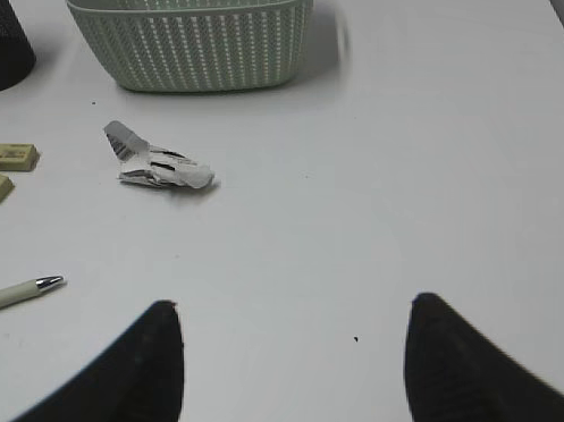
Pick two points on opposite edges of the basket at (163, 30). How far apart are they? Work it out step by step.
Real size ≈ 18.6 cm
Edges: (81, 31), (306, 31)
Size in pixels = 306 - 81 = 225 px
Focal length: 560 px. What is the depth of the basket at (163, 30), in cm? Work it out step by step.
Depth = focal length * real size / size in pixels = 560 * 18.6 / 225 = 46.3 cm
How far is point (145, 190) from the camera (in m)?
0.446
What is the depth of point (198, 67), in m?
0.482
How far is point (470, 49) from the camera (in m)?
0.537
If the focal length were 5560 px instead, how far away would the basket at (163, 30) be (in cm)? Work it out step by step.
Depth = focal length * real size / size in pixels = 5560 * 18.6 / 225 = 459.6 cm
